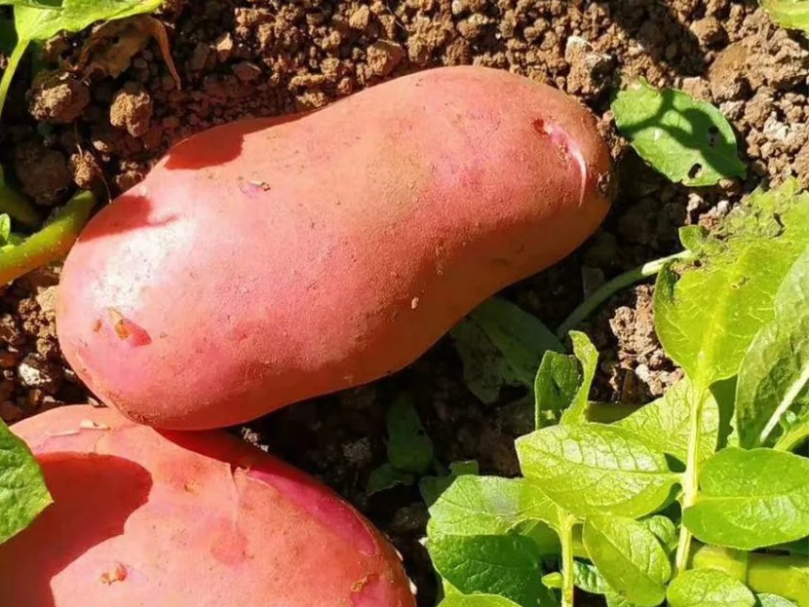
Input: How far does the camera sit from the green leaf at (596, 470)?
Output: 39.5 cm.
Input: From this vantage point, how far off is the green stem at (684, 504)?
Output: 38.5 cm.
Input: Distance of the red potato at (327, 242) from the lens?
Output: 41.3 cm.
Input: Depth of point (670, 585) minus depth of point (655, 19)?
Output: -8.5 cm.
